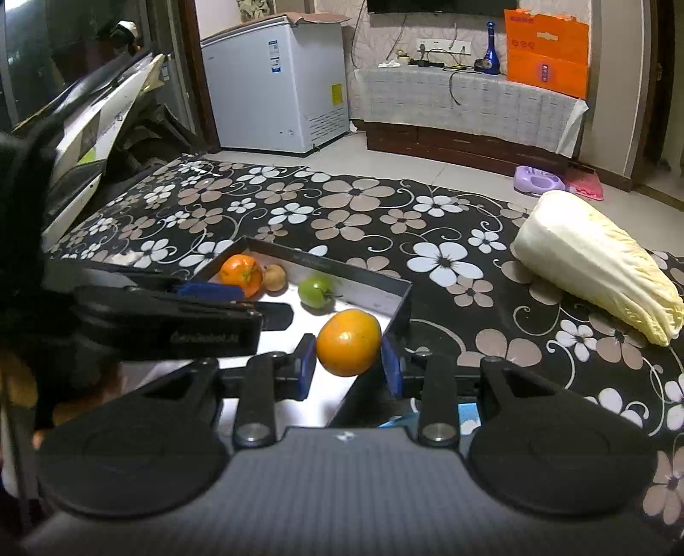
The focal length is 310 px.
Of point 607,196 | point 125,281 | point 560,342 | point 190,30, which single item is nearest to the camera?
point 125,281

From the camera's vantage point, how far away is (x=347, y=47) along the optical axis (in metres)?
1.810

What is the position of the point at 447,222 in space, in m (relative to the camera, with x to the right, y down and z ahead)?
(0.120, -0.049, 0.366)

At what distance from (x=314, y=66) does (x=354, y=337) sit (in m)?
1.914

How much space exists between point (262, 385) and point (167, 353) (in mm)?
52

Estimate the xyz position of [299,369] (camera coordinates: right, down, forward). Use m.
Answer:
(-0.016, 0.036, 0.102)

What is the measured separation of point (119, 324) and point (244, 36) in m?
1.996

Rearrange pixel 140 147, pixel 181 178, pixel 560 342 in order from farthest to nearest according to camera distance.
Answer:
pixel 140 147 → pixel 181 178 → pixel 560 342

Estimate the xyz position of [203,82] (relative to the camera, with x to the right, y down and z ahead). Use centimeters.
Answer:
(-101.2, -127.2, 181.2)

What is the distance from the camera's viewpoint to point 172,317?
0.345ft

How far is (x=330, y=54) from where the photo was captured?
5.524 ft

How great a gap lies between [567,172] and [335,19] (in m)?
1.654

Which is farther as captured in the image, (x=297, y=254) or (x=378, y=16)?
(x=378, y=16)

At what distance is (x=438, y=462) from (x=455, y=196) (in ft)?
1.350

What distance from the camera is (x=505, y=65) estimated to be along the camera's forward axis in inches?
53.28

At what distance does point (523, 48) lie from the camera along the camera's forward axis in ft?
3.434

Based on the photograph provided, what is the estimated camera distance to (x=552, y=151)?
1.254 meters

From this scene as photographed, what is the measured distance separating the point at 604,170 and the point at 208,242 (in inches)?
82.21

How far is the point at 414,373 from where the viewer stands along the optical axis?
9.7cm

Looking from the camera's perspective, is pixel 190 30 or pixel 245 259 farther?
pixel 190 30

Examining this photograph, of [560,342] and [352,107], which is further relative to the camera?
[352,107]

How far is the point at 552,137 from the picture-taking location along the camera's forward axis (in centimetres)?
121.3

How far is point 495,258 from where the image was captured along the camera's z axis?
0.308 metres
